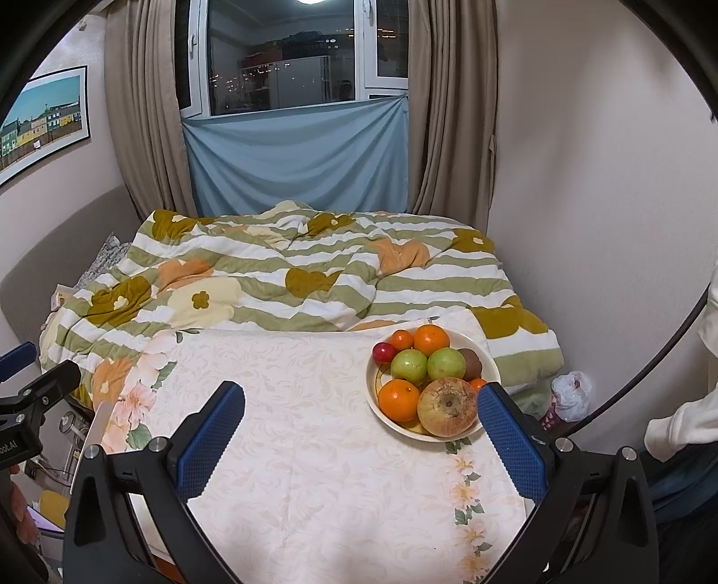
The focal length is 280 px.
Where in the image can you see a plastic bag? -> (568, 395)
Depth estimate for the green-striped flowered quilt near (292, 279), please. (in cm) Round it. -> 85 cm
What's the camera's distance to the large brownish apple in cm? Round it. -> 28 cm
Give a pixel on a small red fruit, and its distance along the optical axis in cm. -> (382, 351), 39 cm
